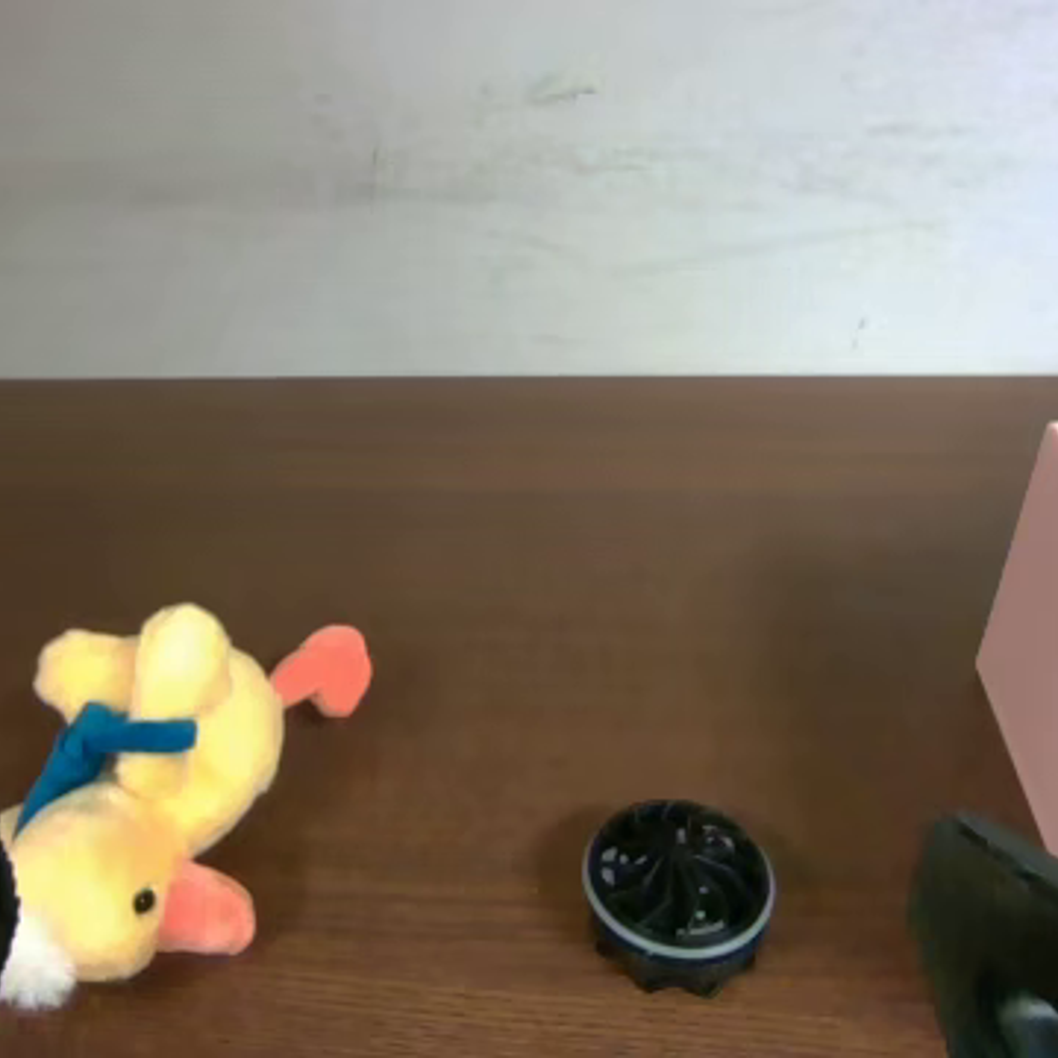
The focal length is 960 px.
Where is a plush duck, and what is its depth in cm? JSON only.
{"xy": [166, 700], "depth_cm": 27.1}
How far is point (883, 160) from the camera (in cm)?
53.1
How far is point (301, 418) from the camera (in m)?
0.593
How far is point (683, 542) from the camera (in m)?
0.449
